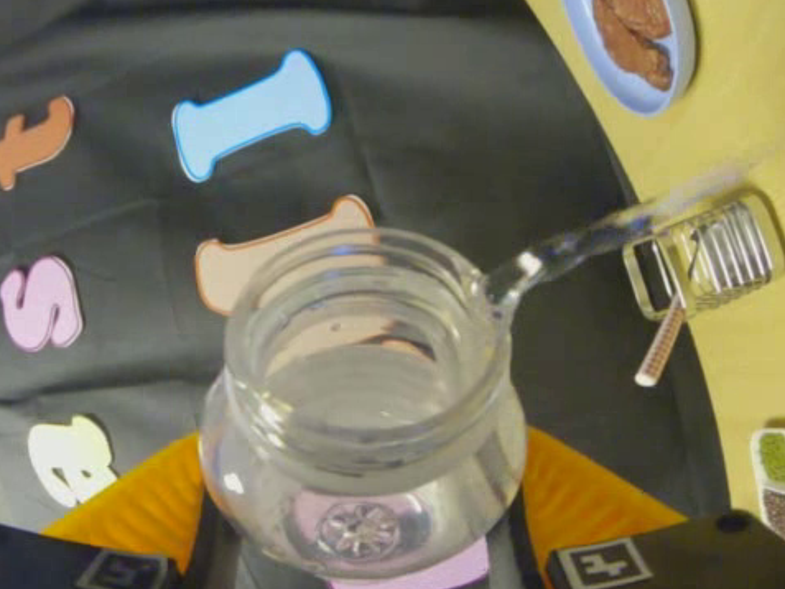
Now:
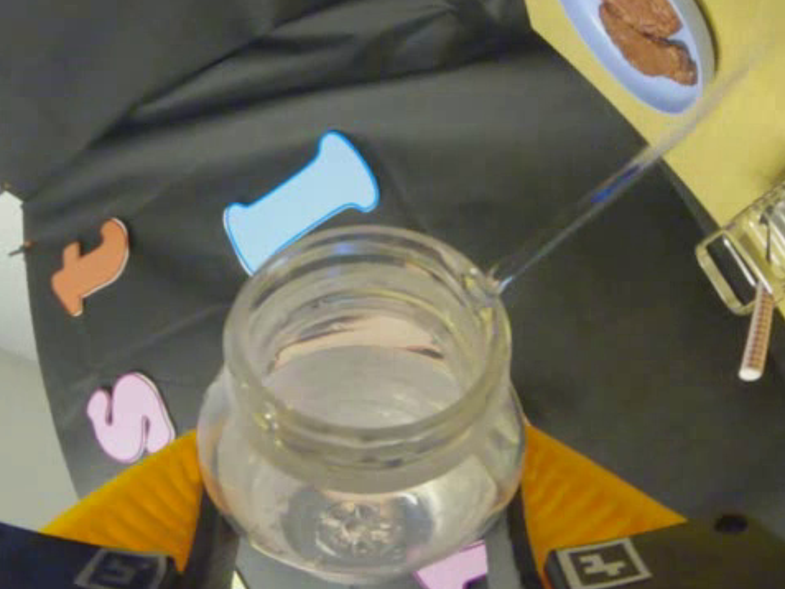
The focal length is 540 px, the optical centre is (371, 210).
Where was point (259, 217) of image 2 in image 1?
[208, 120]
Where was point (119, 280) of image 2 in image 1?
[56, 159]
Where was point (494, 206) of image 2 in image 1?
[437, 158]
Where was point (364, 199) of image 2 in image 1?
[314, 122]
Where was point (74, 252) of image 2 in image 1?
[18, 125]
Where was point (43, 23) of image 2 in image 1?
out of view
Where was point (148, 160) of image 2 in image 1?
[111, 45]
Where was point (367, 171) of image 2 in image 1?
[324, 96]
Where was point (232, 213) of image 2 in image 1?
[183, 110]
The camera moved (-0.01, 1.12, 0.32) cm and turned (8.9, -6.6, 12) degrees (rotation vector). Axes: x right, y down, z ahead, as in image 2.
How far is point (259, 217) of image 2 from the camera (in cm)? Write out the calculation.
Same point in image 1: (208, 120)
Lens distortion: too large to triangulate
Depth by eye ≈ 94.7 cm
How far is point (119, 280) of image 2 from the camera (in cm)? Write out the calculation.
Same point in image 1: (56, 159)
Lens distortion: too large to triangulate
Depth by eye ≈ 107.6 cm
